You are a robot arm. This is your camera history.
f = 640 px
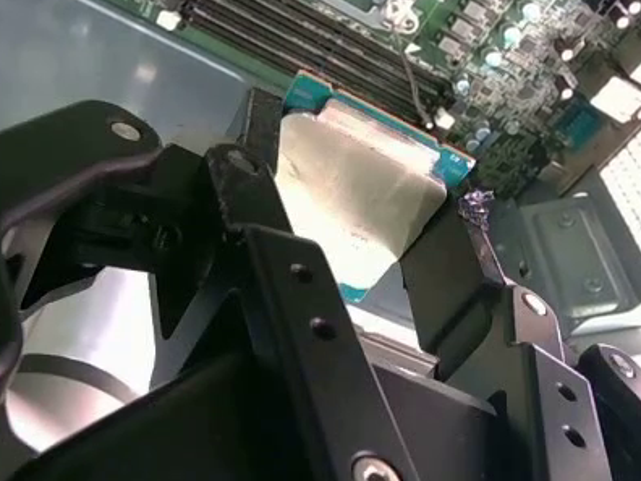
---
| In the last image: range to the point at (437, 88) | 33.2 centimeters |
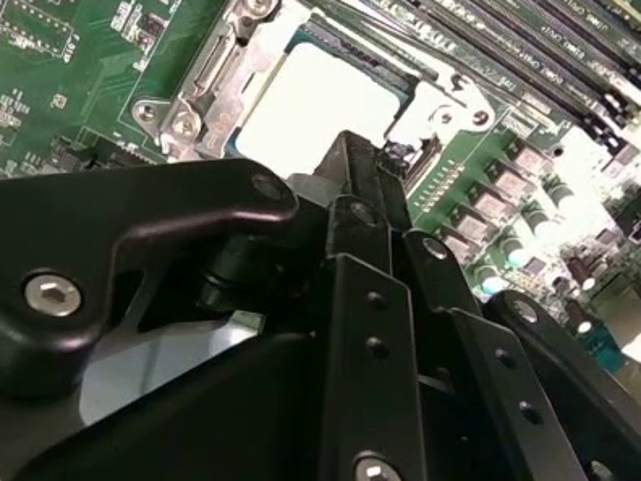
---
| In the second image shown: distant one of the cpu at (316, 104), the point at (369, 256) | the cpu at (316, 104) |
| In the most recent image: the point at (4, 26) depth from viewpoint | 18.7 centimeters |
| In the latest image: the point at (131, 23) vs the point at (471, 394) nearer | the point at (471, 394) |
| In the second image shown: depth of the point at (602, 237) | 24.1 centimeters |
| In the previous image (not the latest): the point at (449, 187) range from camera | 14.9 centimeters |
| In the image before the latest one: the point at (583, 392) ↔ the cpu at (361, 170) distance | 6.8 centimeters |
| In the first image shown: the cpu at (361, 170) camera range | 14.5 centimeters |
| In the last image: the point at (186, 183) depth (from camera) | 10.1 centimeters |
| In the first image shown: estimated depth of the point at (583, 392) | 9.7 centimeters |
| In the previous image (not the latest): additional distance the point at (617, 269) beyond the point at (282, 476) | 21.5 centimeters |
